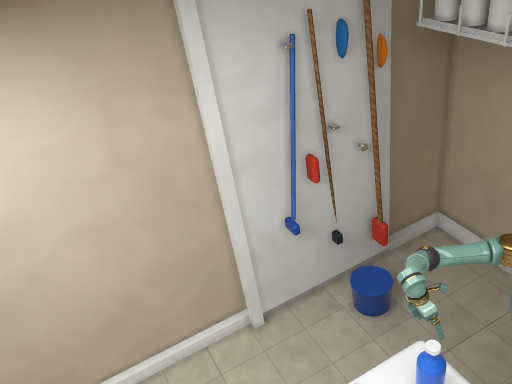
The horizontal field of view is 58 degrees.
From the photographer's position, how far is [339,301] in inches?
131.49

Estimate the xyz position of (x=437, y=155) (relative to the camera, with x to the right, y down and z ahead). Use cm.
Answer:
(137.6, -27.7, 353.6)

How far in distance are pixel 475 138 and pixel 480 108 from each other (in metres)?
0.230

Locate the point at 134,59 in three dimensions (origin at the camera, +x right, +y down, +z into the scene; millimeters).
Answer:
(-569, -621, 2184)

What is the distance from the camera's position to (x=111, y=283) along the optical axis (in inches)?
105.77

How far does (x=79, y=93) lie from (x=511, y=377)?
9.170 feet

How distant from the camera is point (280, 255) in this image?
3064 mm

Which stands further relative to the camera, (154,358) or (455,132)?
(455,132)

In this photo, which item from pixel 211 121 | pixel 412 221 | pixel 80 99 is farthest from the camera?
pixel 412 221

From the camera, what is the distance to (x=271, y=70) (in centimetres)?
241.5

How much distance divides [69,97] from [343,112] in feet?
4.961

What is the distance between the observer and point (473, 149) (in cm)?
327.6

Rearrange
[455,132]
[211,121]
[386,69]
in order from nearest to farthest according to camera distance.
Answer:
[211,121]
[386,69]
[455,132]

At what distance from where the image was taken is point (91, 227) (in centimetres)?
246.9

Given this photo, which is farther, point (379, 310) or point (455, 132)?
point (455, 132)

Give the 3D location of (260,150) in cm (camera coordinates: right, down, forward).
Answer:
(2.5, -23.2, 261.1)

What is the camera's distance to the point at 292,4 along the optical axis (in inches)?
90.72

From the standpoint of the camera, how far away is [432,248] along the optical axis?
1.740 m

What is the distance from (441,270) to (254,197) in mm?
1631

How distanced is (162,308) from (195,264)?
1.171ft

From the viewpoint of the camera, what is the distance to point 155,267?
9.123 ft

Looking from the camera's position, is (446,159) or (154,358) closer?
(154,358)

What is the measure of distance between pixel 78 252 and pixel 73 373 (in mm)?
877
